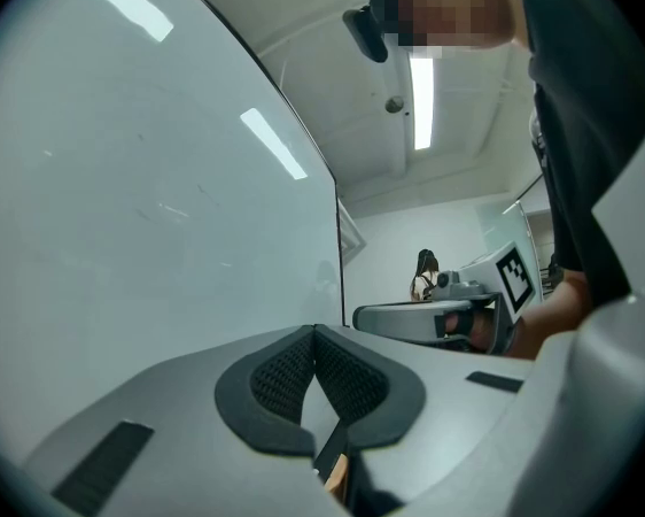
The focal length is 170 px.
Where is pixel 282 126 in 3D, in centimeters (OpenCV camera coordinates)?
(-8.6, -29.1, 31.7)

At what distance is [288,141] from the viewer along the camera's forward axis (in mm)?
337

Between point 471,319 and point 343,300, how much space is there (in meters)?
0.493

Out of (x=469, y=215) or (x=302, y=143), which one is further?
(x=469, y=215)

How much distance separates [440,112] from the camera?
1.678 metres

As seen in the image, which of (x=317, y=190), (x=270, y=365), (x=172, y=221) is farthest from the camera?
(x=317, y=190)

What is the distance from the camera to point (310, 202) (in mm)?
421

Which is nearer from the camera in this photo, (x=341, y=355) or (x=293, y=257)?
(x=341, y=355)

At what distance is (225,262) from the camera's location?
0.578 ft

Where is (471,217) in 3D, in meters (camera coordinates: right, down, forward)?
(2.435, -0.627, 2.295)

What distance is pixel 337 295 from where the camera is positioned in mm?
555

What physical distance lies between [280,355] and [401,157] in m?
3.175

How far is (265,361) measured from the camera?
0.067 m

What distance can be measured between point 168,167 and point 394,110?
2.108 meters

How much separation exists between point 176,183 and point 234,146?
0.356 ft

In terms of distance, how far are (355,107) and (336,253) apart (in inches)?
85.78

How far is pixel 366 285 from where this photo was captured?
2738 mm

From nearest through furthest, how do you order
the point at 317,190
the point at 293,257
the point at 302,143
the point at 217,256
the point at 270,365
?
the point at 270,365 < the point at 217,256 < the point at 293,257 < the point at 302,143 < the point at 317,190

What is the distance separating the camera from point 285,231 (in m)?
0.301

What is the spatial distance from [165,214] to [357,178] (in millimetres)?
3423

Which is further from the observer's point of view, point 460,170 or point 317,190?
point 460,170

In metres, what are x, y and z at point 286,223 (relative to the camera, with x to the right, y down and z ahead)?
(-0.066, -0.064, 0.306)

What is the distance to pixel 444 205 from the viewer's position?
2.516 metres
